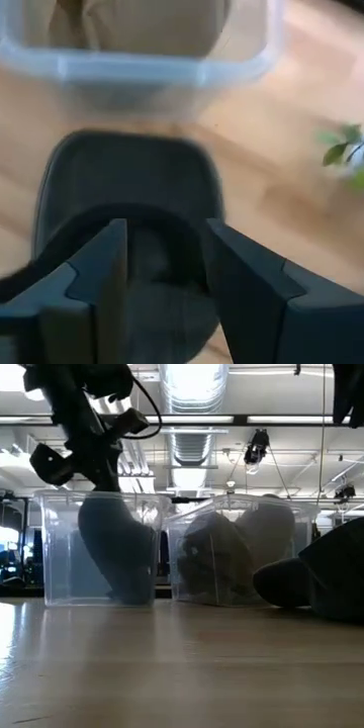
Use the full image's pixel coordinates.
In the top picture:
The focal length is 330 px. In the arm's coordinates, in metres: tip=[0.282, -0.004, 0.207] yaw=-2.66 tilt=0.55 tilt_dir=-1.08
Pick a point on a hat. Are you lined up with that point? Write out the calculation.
Hat: pixel (125, 187)
Spot straight below the gripper: (155, 242)
Offset right in the image ≈ -0.026 m
Offset up in the image ≈ 0.049 m
Image right, in the arm's axes = (cos(yaw), sin(yaw)) = (cos(-2.66), sin(-2.66)) = (-0.886, -0.463)
Image up, in the arm's axes = (-sin(yaw), cos(yaw)) = (0.463, -0.886)
Move = offset right * image right + offset up * image up = -0.026 * (-0.886, -0.463) + 0.049 * (0.463, -0.886) = (0.046, -0.031) m
Target = tip + move = (0.282, -0.004) + (0.046, -0.031) = (0.328, -0.035) m
Distance to move = sqrt(0.046^2 + (-0.031)^2) = 0.055 m
Lined up (within 0.02 m)? 0.055 >= 0.02, so no
